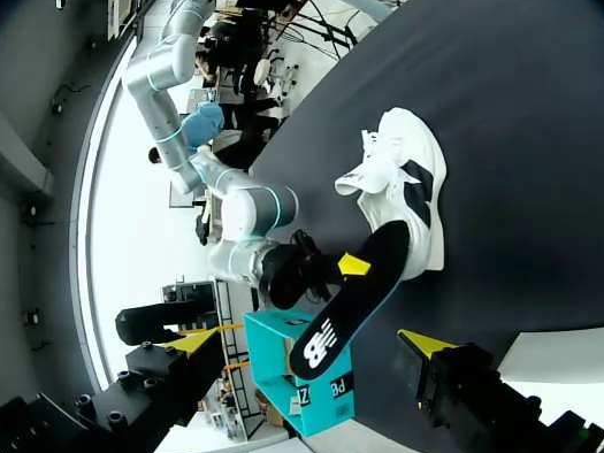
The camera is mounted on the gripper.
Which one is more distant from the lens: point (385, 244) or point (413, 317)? Point (413, 317)
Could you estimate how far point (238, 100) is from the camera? Approx. 3661 mm
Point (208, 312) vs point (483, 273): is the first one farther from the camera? Yes
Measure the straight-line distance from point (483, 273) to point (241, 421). Approx. 3465 mm
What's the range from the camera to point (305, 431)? Approx. 427 mm
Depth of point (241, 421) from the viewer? Approx. 2393 mm
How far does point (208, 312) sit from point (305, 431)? Approx. 2340 mm
